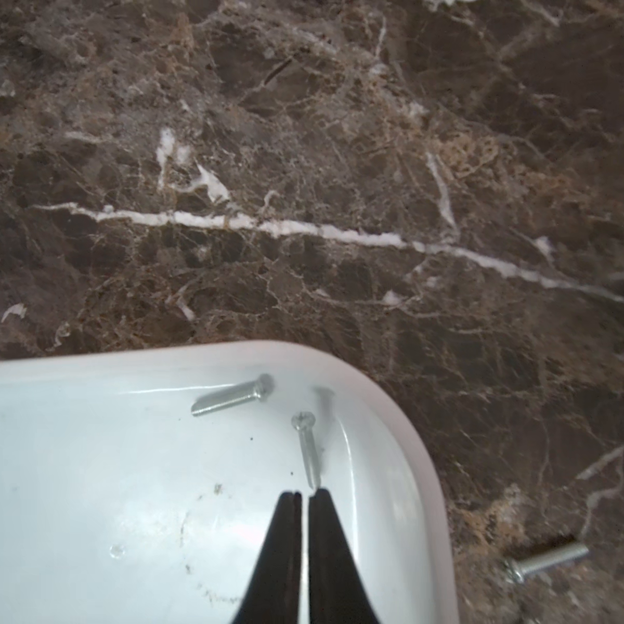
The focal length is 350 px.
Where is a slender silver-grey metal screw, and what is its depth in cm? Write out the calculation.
Position in the image: (571, 551)
Edges: (506, 573), (589, 551)
Size in pixels = √((589 − 506)² + (573 − 551)²) = 86 px
Physical size ≈ 3.7 cm
Depth = focal length × physical size / size in pixels = 350 × 3.7 / 86 = 15.1 cm
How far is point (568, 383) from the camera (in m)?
0.154
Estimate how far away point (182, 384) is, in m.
0.157
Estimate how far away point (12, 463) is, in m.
0.157
